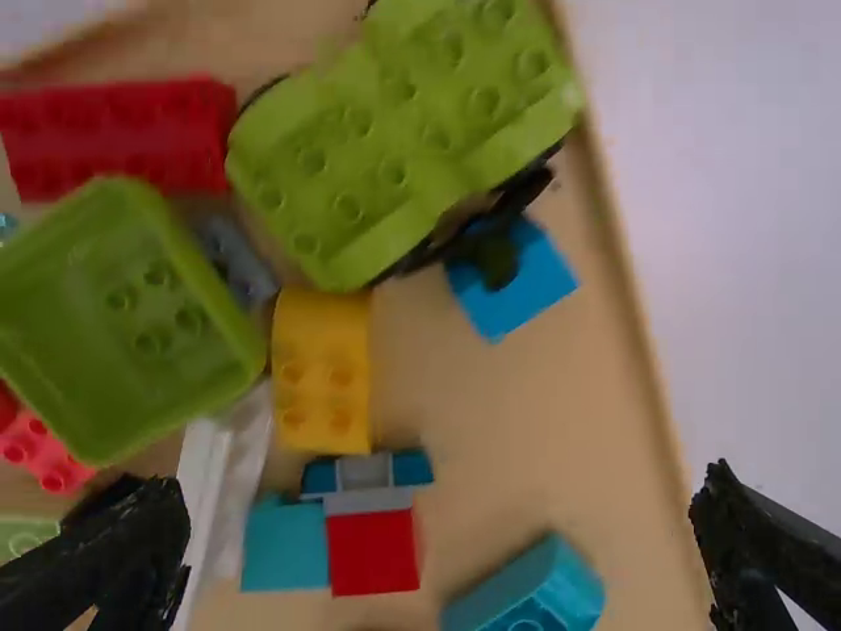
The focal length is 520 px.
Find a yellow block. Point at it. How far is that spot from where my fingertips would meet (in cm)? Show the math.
Where the fingertips would meet: at (434, 506), depth ≈ 9.5 cm
Yellow block: at (319, 329), depth ≈ 16.7 cm
Forward = object depth - fingertip depth = 16.7 - 9.5 = 7.2 cm
Right of the fingertips ≈ -3.7 cm
Down from the fingertips ≈ -3.2 cm
Total distance = sqrt(forward^2 + right^2 + down^2) = sqrt(7.2^2 + (-3.7)^2 + (-3.2)^2) = 8.7 cm
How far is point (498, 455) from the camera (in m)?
0.201
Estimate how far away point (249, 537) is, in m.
0.193
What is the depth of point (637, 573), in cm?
21.8
